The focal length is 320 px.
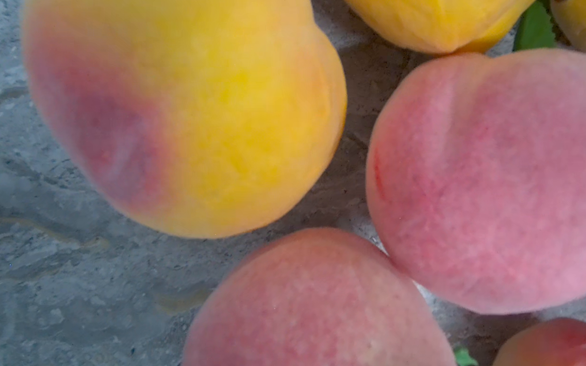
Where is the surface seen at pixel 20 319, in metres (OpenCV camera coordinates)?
(-0.110, 0.053, 0.136)

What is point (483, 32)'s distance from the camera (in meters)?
0.091

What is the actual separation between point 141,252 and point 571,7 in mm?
182

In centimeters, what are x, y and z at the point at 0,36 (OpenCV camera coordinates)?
(-11.4, -5.3, 13.7)

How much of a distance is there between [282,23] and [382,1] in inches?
1.19

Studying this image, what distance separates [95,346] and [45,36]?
116mm

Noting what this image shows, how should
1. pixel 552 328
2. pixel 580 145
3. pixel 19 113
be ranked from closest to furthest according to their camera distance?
pixel 580 145 < pixel 552 328 < pixel 19 113

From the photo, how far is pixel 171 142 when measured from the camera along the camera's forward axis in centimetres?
7.1

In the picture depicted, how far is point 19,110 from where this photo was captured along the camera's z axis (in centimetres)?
13.7

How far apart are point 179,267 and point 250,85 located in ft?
0.301

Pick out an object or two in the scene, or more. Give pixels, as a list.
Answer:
- pink peach (319,361)

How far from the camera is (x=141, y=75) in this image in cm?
6.8

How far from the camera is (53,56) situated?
72 millimetres

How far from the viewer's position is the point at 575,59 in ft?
0.233

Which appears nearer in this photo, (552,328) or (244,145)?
(244,145)

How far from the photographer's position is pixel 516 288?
0.069 metres

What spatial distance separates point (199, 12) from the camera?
0.068m

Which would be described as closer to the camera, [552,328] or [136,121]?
[136,121]
